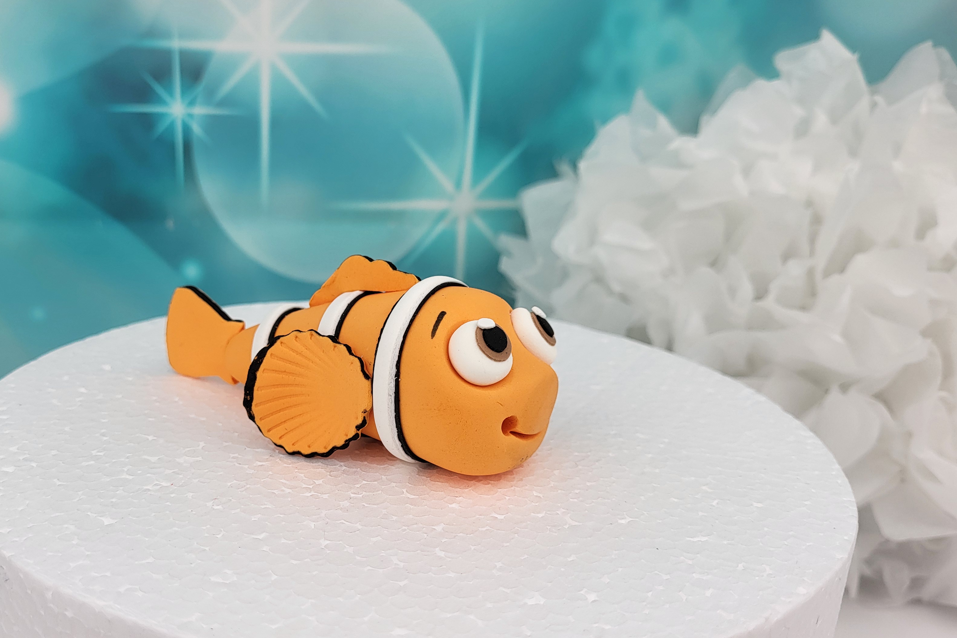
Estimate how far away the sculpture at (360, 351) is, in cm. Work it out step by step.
Endpoints: (167, 336), (556, 381)
True size ≈ 8.6 cm
Size in the image = √((556 - 167)² + (381 - 336)²) = 392 px
Focal length ≈ 910 px
Distance = focal length · true size / size in the image = 910 · 8.6 / 392 = 20.0 cm
